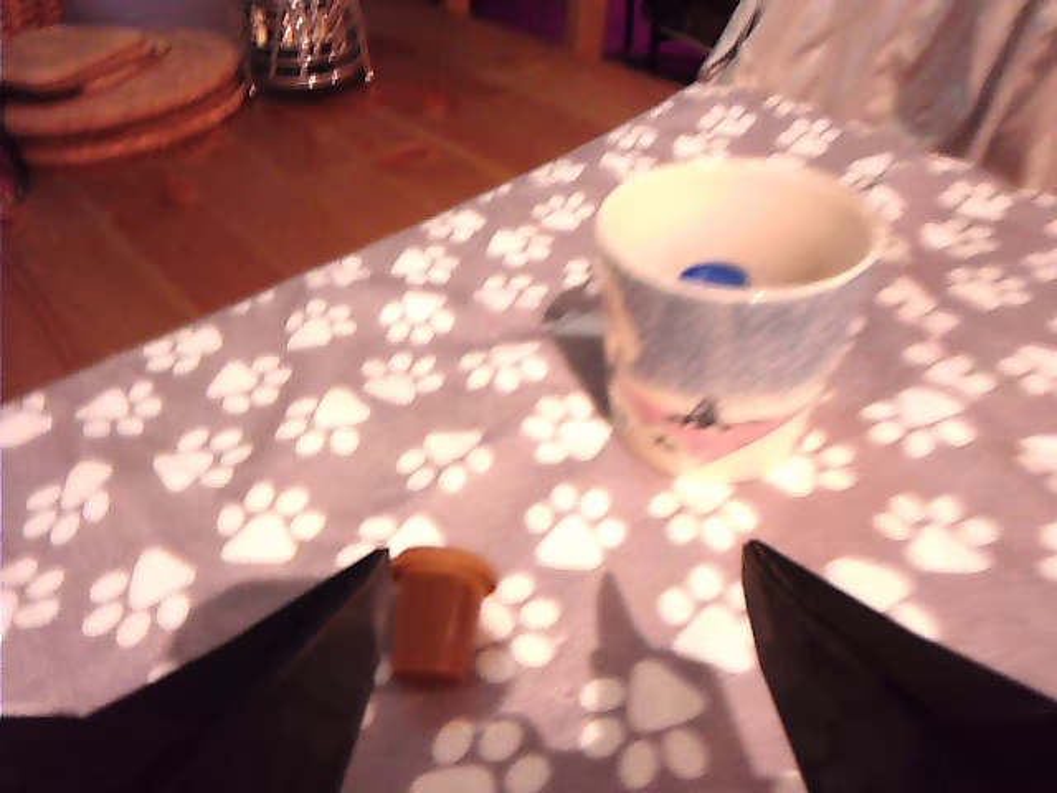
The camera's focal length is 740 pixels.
If the photo were a map with north at the top, would the cup be south of the brown-orange coffee capsule near [441, 582]?
Answer: no
Suppose I rotate this shot 90° clockwise to make it portrait. Will the cup sit higher or lower in the frame than the brown-orange coffee capsule near [441, 582]?
Answer: lower
Reading the picture as a north-up map, is the brown-orange coffee capsule near [441, 582] further south than the cup?
Answer: yes
Drawing a vertical line through the cup, how many of the brown-orange coffee capsule near [441, 582] and the cup lie strictly to its left in the picture: none or one?
Answer: one
